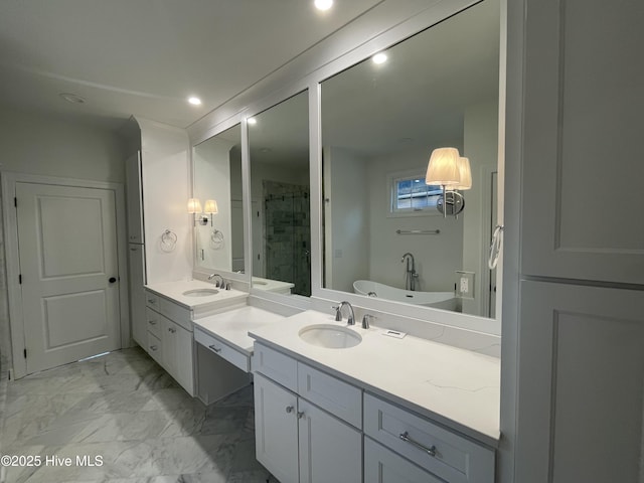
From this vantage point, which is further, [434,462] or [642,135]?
[434,462]

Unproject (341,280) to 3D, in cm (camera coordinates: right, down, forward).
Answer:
(13, 26, 185)

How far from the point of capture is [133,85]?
2.21m

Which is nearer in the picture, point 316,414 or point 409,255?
point 316,414

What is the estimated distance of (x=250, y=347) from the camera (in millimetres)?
1598

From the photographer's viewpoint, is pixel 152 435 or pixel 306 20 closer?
pixel 306 20

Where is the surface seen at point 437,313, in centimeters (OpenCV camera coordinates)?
(59, 37, 138)

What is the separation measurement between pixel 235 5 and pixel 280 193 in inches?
48.4

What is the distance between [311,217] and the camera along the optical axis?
196 centimetres

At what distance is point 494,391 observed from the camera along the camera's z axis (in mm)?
950

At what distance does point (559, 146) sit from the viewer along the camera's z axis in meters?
0.64

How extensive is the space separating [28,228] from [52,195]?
1.30 feet

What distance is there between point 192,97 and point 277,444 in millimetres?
2732

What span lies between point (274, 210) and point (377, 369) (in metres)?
1.65

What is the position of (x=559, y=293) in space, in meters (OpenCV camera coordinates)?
(0.58, 0.13, 0.66)

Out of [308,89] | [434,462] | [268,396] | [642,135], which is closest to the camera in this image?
[642,135]

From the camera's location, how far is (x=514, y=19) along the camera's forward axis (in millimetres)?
692

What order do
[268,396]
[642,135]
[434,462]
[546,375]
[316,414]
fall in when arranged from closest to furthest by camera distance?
[642,135] < [546,375] < [434,462] < [316,414] < [268,396]

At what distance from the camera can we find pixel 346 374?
1056 millimetres

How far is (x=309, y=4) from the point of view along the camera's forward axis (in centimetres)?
144

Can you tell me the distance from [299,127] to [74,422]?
285cm

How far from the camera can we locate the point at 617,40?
1.86 ft

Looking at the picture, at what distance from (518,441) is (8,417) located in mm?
3432
